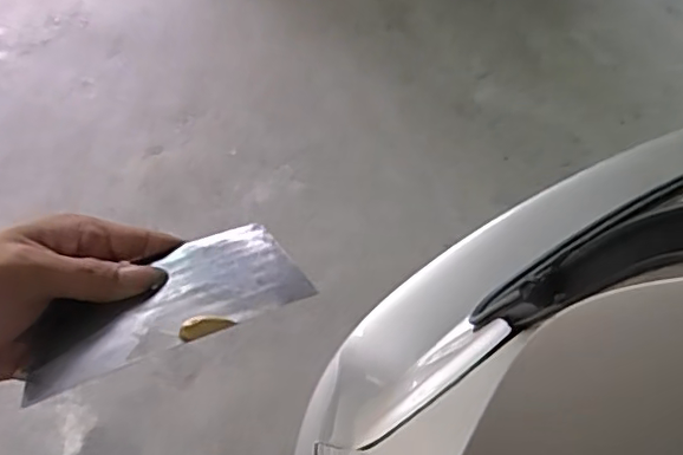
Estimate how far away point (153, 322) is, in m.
0.348
